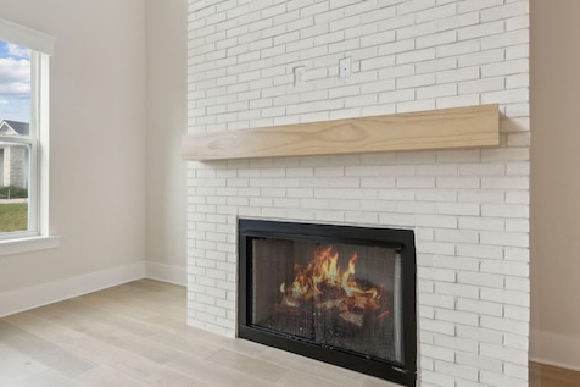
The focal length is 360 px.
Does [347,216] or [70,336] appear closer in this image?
[347,216]

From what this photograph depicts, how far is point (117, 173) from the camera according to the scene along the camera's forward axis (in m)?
3.77

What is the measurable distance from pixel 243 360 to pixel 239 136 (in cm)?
140

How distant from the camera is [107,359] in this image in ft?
7.21

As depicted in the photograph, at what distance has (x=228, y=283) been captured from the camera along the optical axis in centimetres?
256

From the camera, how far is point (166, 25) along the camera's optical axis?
3.86 meters

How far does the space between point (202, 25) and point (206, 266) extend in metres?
1.79

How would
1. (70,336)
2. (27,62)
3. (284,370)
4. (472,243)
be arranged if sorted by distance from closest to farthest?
(472,243)
(284,370)
(70,336)
(27,62)

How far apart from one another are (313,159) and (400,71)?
0.69 meters

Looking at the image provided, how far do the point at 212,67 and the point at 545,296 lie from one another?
2639 mm

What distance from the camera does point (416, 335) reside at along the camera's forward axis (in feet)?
6.28

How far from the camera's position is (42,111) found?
319 centimetres

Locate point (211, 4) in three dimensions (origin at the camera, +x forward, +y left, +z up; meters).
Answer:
(2.64, 0.58, 1.38)

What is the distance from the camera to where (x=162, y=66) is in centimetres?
390

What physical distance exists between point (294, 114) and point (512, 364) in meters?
1.74

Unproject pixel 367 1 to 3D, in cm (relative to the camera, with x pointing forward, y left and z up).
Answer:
(203, -43, 107)

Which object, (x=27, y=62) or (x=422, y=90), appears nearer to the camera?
(x=422, y=90)

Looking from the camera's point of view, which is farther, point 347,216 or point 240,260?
point 240,260

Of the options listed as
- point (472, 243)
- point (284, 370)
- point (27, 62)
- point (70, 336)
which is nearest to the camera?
point (472, 243)

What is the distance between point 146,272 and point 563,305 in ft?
12.3

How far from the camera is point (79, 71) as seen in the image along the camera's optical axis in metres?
3.39

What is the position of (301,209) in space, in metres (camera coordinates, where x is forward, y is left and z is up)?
(2.28, -0.07, -0.10)

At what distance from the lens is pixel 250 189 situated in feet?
8.16
